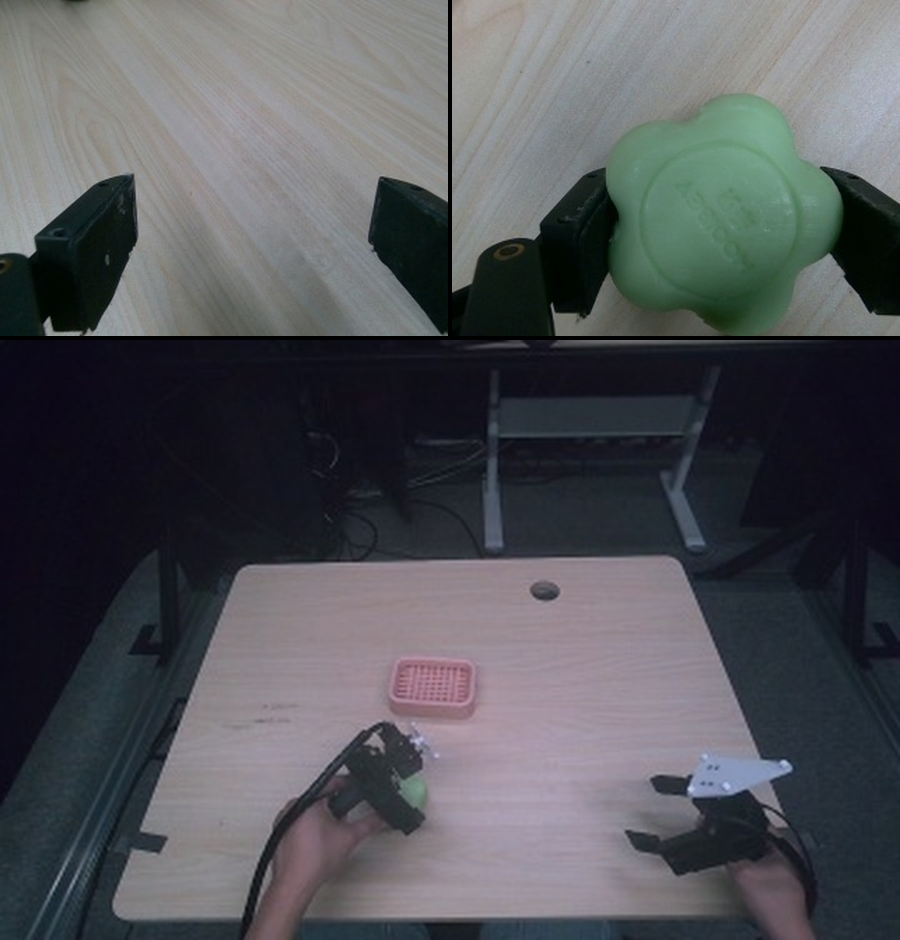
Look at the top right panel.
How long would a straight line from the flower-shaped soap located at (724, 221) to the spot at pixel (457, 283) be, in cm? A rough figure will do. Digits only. 11
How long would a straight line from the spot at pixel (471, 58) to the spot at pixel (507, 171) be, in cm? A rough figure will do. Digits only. 4
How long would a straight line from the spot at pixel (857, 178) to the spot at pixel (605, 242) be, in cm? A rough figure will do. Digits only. 8
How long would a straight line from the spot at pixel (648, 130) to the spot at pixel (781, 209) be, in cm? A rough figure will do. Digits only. 4
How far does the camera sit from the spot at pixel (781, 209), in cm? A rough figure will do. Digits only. 7
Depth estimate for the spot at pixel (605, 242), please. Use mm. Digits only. 80
